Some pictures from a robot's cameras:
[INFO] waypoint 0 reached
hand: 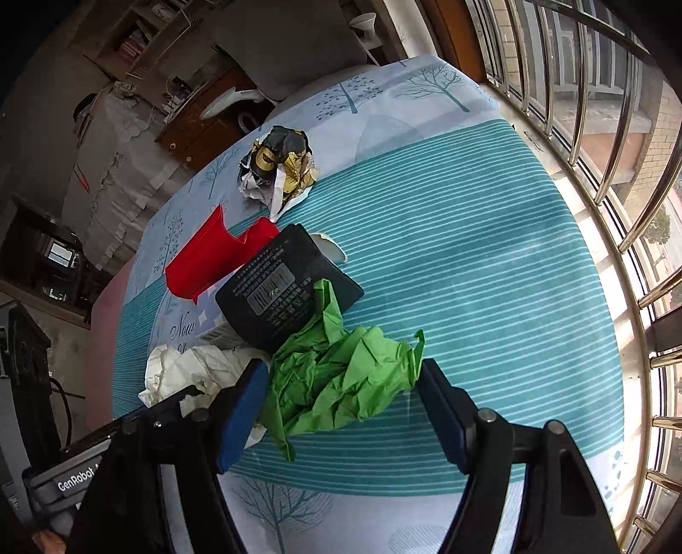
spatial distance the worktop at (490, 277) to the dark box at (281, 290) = 11 cm
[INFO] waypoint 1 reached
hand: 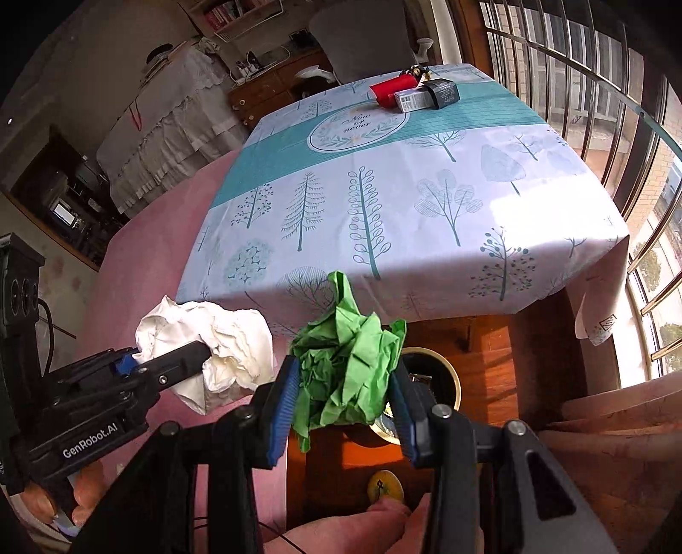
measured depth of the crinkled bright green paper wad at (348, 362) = 10 cm
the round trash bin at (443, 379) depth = 62 cm
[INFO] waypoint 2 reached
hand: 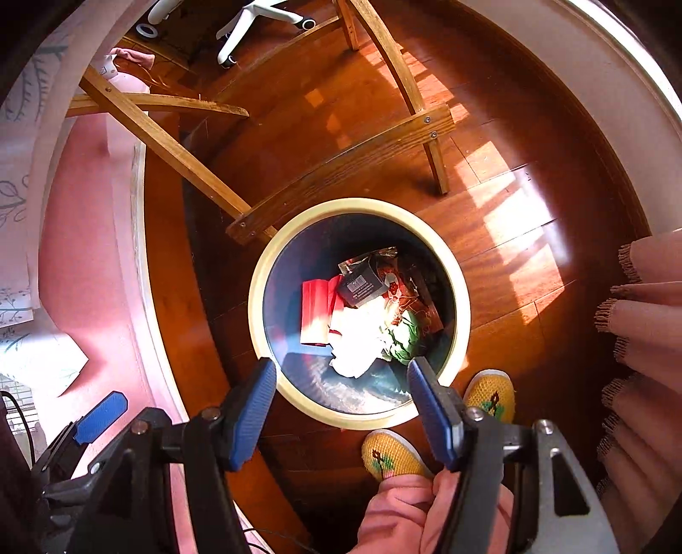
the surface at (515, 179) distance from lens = 38 cm
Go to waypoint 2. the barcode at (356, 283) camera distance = 35 cm
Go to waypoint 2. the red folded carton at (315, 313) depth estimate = 35 cm
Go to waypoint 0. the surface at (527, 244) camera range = 11 cm
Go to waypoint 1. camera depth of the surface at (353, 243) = 28 cm
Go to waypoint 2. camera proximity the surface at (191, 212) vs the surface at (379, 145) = the surface at (379, 145)
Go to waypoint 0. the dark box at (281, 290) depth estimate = 12 cm
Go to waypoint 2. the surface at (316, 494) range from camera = 57 cm
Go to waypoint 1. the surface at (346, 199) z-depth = 32 cm
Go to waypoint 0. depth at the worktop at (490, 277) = 12 cm
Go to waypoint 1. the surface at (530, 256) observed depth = 21 cm
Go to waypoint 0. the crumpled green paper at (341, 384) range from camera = 10 cm
